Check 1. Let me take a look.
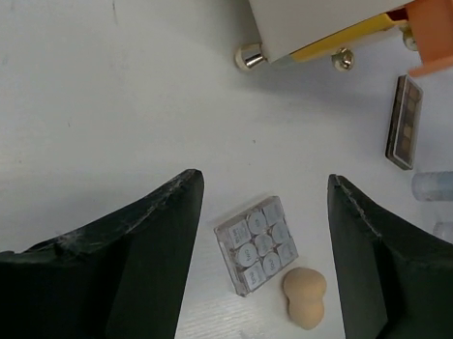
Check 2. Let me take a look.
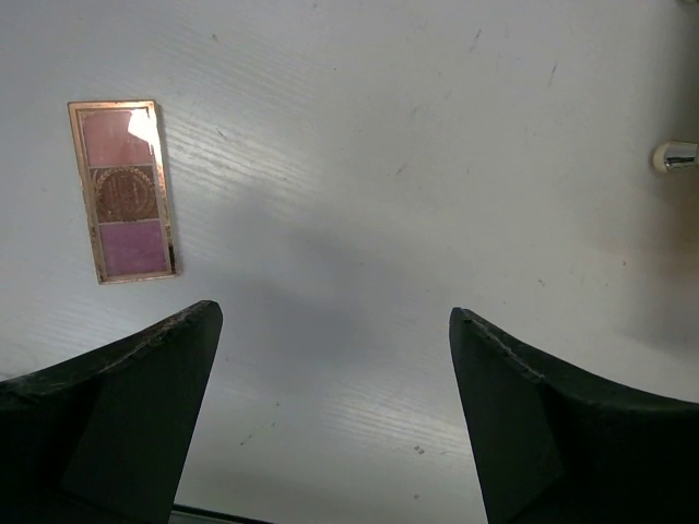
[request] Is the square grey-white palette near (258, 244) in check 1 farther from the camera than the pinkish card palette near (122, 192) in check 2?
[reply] Yes.
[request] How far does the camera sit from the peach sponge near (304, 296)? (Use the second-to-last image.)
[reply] 13.5 in.
